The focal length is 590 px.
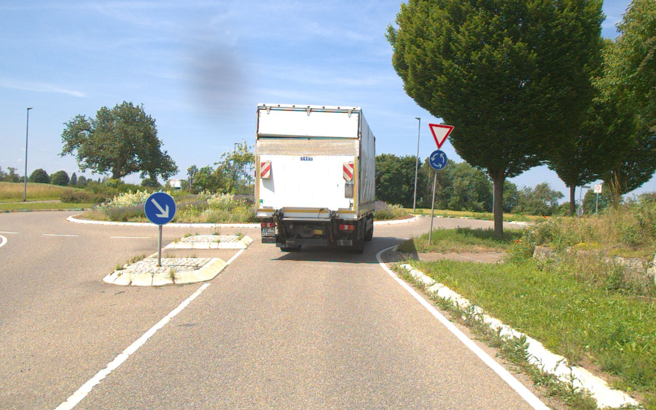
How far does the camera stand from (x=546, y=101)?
1827 cm

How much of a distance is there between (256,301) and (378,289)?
7.51 feet

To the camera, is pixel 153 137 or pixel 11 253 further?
pixel 153 137

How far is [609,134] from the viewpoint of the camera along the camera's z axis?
1019 inches

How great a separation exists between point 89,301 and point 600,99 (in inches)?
398

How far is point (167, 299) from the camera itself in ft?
29.1

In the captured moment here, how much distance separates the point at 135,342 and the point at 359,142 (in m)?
8.69

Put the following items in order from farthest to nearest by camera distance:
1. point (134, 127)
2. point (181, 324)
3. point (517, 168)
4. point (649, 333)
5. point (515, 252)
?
1. point (134, 127)
2. point (517, 168)
3. point (515, 252)
4. point (181, 324)
5. point (649, 333)

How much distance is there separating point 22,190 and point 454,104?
54667 mm

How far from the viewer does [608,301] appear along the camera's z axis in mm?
8010

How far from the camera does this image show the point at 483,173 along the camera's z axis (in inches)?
828

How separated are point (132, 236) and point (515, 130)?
45.9ft

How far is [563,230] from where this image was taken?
1216cm

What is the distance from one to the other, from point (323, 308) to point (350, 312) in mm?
412

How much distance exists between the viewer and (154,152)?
77.2 m

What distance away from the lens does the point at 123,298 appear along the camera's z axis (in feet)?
29.5

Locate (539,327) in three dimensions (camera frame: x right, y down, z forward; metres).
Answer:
(2.27, 1.25, 6.38)

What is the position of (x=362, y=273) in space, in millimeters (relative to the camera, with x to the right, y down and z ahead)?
(727, 1346, 12313)

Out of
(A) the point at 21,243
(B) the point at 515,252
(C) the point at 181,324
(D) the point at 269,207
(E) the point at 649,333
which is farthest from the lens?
(A) the point at 21,243

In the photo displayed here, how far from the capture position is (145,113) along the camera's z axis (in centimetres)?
7696

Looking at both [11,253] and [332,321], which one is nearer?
[332,321]

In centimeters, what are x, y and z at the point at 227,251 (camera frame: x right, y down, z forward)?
(-279, 124, 1645)

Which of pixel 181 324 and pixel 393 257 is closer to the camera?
pixel 181 324
